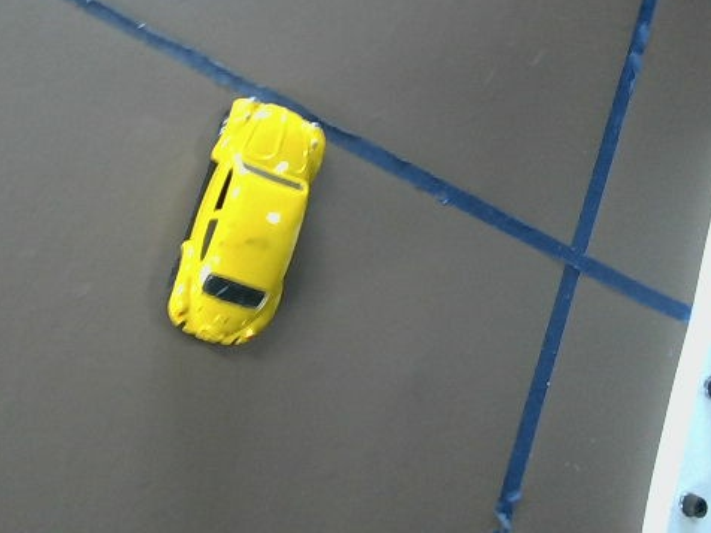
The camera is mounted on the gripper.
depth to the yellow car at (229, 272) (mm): 287
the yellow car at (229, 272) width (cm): 4.5
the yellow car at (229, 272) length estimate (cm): 10.6
